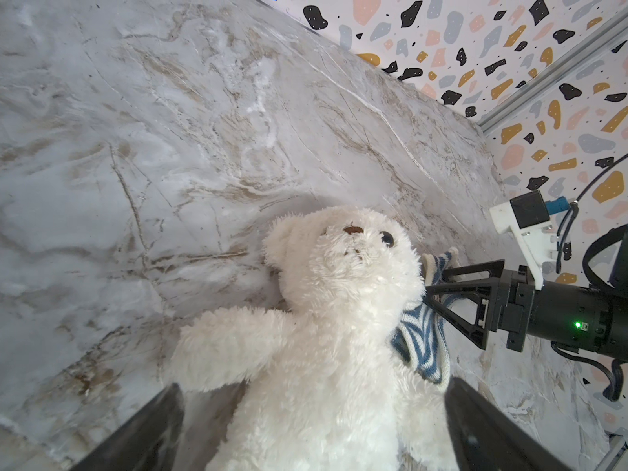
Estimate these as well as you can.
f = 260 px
Pixel (126, 27) or pixel (320, 44), farther from camera? pixel (320, 44)
Pixel (522, 83) or pixel (392, 180), farther from camera? pixel (522, 83)
Pixel (348, 243) or pixel (436, 95), farther from camera? pixel (436, 95)
how far apart pixel (320, 44) and pixel (522, 83)
In m, please. Roughly is fine. Number only. 0.56
